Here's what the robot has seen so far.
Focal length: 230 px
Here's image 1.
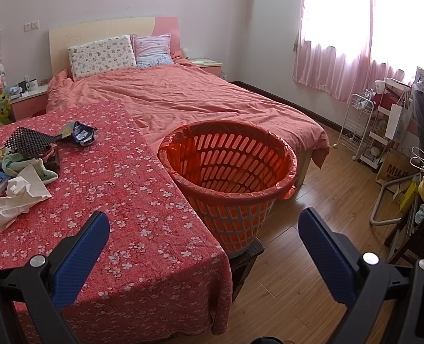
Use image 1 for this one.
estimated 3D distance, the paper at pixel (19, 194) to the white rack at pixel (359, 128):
2.51 meters
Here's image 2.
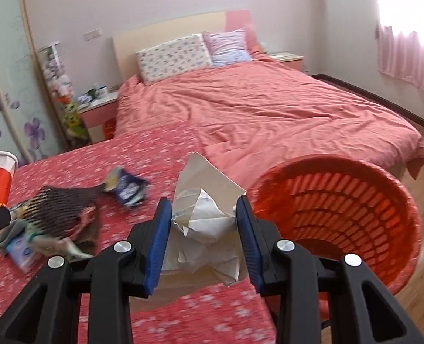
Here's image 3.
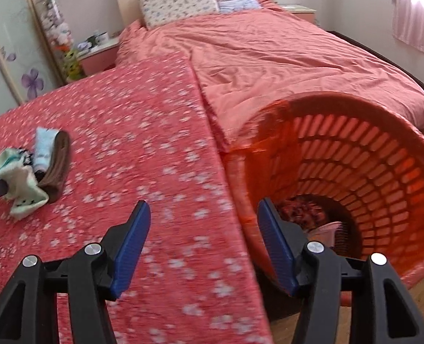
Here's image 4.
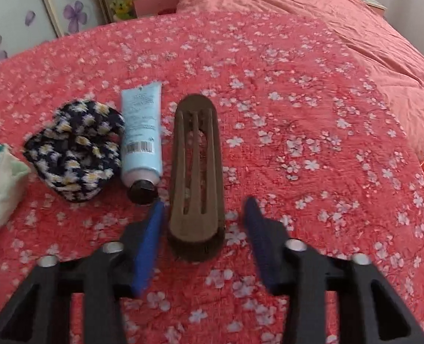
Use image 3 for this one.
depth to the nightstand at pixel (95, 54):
1.58 meters
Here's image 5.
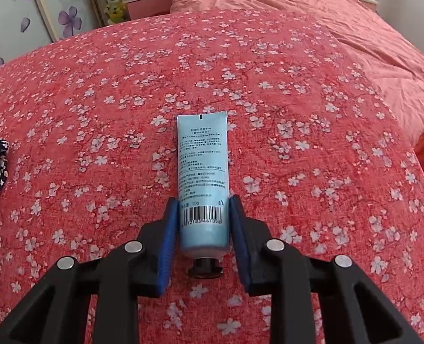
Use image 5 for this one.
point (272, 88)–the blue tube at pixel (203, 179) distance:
0.12 meters
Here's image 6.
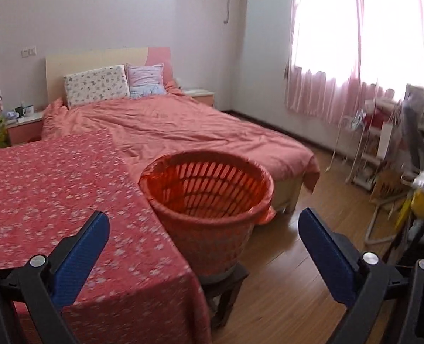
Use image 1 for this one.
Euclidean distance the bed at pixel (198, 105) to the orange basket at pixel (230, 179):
0.78 meters
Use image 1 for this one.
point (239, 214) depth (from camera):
0.38 meters
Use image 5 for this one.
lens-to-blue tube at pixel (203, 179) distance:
0.12 meters
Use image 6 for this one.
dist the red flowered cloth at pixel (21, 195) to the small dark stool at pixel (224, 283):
0.49 meters
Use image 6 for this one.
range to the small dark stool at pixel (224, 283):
0.50 meters
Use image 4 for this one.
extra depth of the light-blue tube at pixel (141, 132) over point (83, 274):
0.07 meters
